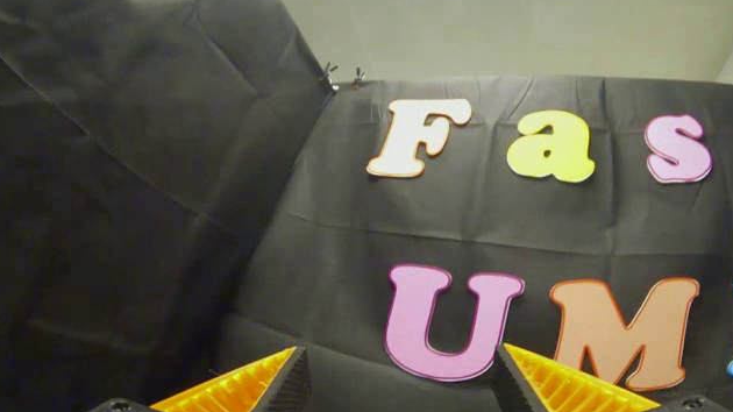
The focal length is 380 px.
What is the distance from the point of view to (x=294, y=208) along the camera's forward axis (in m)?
1.09

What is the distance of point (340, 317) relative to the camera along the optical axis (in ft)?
2.76

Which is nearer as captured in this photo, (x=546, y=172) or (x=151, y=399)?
(x=151, y=399)

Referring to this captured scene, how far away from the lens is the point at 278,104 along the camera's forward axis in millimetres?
1071

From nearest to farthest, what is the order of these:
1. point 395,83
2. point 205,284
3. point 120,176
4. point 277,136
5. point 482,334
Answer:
point 120,176 < point 482,334 < point 205,284 < point 277,136 < point 395,83

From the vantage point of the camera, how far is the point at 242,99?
908 millimetres

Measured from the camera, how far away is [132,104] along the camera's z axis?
0.59 meters

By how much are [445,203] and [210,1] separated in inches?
32.59

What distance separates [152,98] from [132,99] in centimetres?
5.6

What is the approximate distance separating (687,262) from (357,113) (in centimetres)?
111.9

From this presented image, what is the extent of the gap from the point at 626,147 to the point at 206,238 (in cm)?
106.1

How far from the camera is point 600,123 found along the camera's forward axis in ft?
2.67

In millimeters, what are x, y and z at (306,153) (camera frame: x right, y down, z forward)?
(-204, -198, 1216)

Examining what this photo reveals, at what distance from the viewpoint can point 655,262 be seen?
588 millimetres

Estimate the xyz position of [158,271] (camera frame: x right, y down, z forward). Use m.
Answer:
(-0.438, 0.167, 0.681)

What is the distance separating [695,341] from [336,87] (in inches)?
58.48

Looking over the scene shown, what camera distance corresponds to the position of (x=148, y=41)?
58.4cm

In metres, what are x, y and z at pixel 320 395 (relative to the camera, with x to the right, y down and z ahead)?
(-0.114, 0.487, 0.733)

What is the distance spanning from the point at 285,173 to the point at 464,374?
0.82 m

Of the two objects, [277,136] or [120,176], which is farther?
[277,136]

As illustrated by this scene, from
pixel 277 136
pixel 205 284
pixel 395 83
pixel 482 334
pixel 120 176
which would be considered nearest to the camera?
pixel 120 176

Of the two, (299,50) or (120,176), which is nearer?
(120,176)

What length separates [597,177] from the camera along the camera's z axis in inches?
29.62
